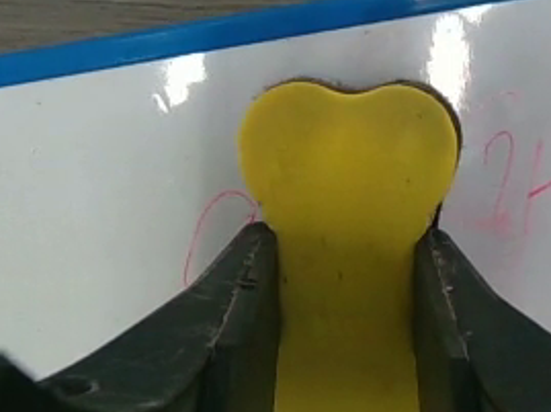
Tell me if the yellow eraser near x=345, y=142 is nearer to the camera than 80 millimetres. no
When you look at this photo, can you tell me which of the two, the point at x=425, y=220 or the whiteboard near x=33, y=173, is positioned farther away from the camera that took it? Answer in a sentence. Depth comparison of the point at x=425, y=220 and the whiteboard near x=33, y=173: the farther is the whiteboard near x=33, y=173.
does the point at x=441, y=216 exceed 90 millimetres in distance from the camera yes
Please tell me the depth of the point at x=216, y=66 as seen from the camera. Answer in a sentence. From the viewpoint of this photo, the point at x=216, y=66 is 148 millimetres away.
